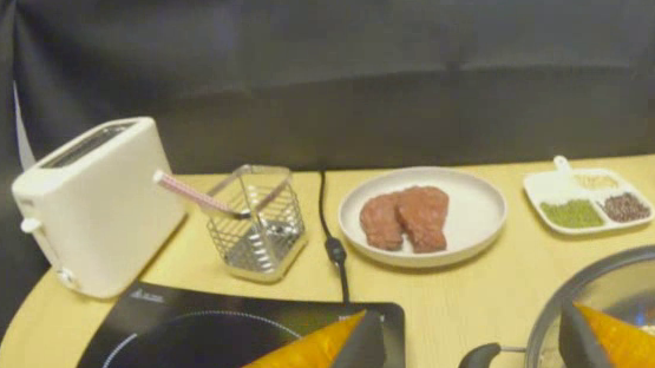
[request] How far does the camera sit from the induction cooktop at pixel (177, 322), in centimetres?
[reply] approximately 32.0 centimetres
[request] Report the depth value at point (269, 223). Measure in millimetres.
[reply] approximately 474 millimetres
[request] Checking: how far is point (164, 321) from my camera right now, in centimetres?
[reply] approximately 32.4 centimetres
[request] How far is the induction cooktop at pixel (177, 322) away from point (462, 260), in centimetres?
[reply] approximately 30.4 centimetres
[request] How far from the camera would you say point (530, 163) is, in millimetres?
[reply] approximately 570 millimetres
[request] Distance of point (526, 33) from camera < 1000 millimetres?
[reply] yes
